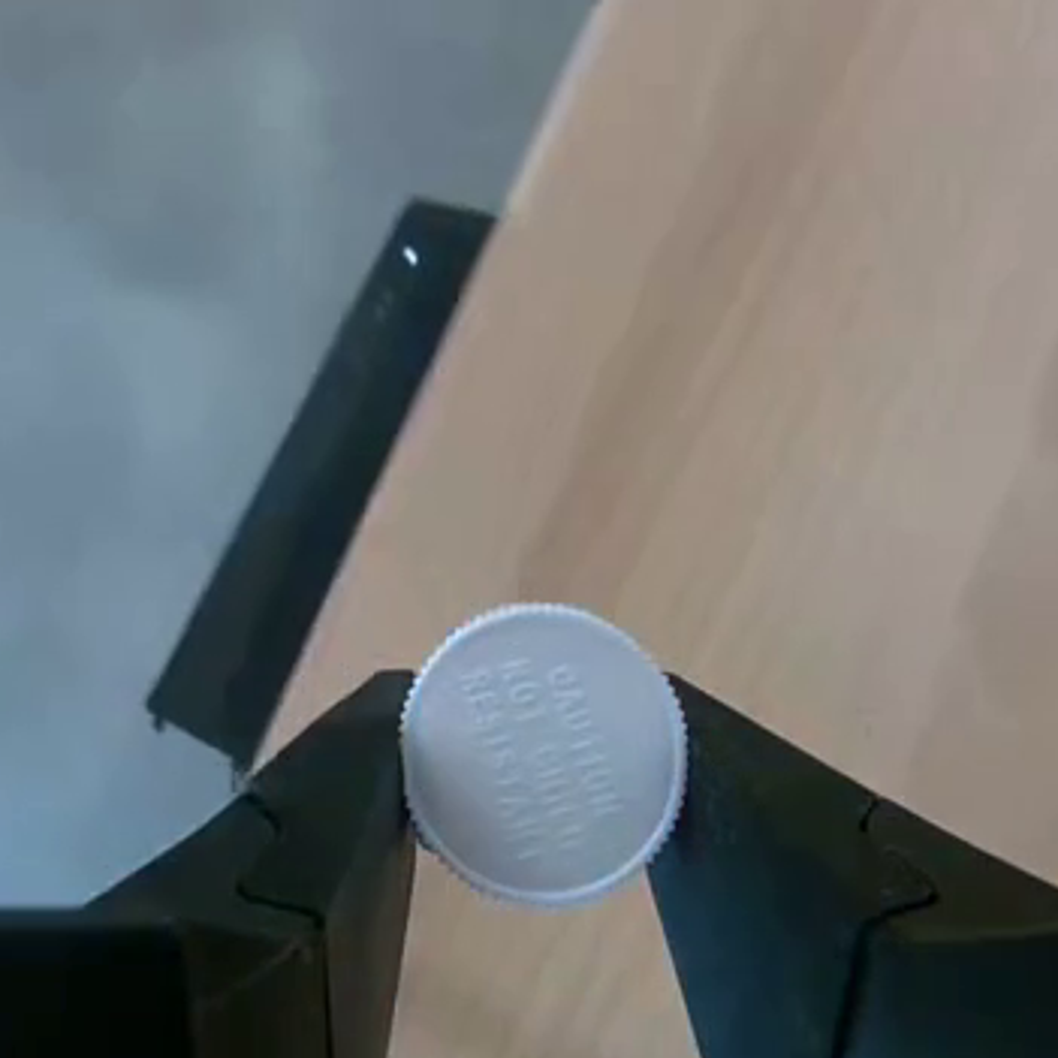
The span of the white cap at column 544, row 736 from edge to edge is 0.025 m.
